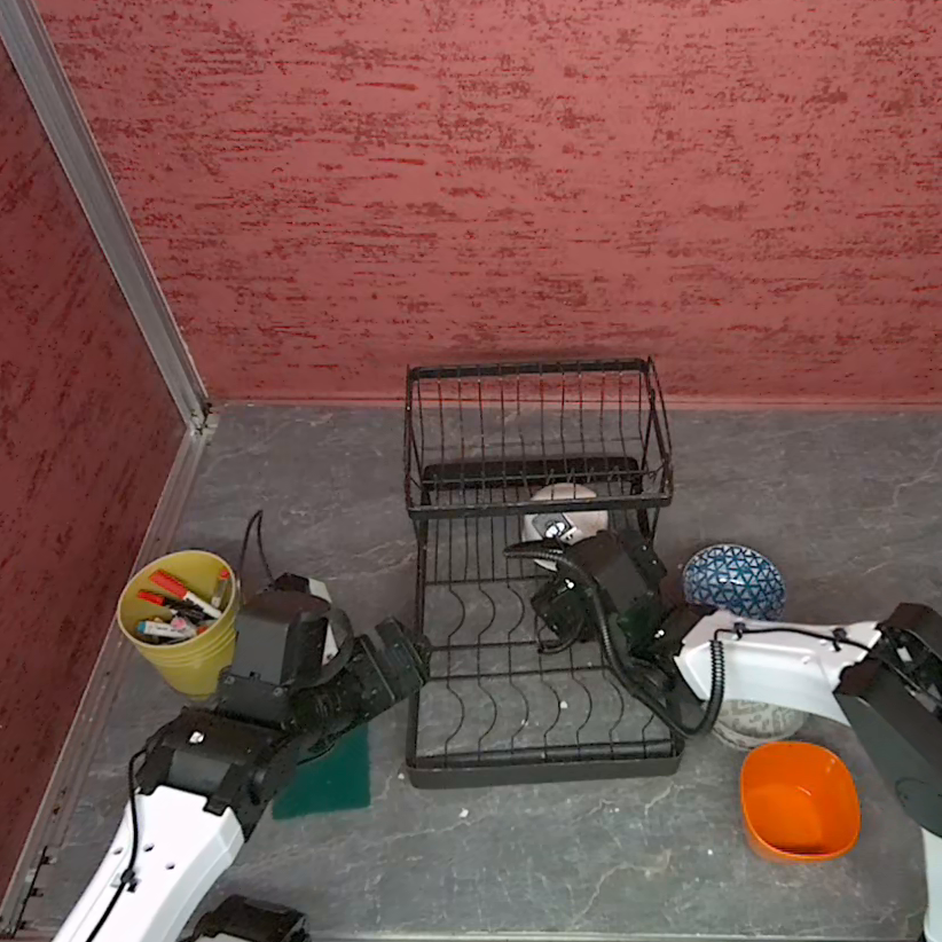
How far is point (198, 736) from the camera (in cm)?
54.9
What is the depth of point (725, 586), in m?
0.982
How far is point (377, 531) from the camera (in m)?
1.088
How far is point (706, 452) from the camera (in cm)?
120.5
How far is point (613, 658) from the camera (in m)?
0.727
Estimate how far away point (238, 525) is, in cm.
109.7
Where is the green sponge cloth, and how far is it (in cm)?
(335, 778), 87.8 cm
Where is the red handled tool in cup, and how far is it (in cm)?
(181, 603), 89.0 cm
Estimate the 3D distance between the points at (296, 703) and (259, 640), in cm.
7.0
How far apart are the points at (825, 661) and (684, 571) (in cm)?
38.4
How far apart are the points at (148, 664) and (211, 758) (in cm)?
36.6
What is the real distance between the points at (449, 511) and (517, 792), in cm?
31.4
